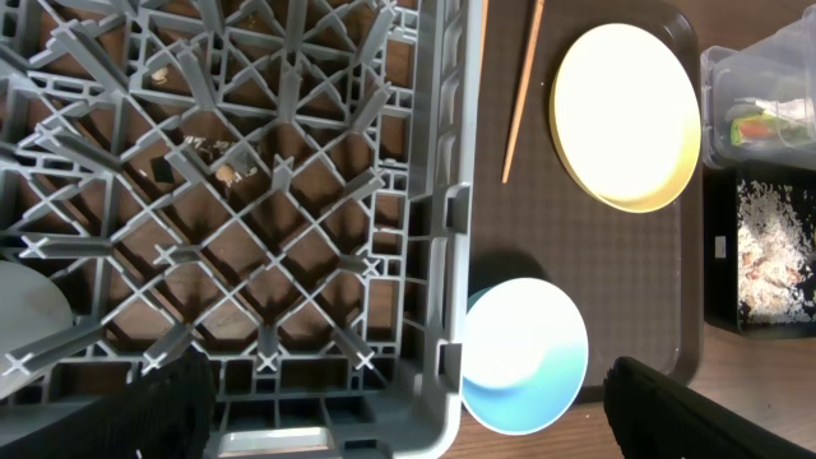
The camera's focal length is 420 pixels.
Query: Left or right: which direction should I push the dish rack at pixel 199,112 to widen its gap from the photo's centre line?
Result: left
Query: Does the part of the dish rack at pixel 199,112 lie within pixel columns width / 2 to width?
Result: no
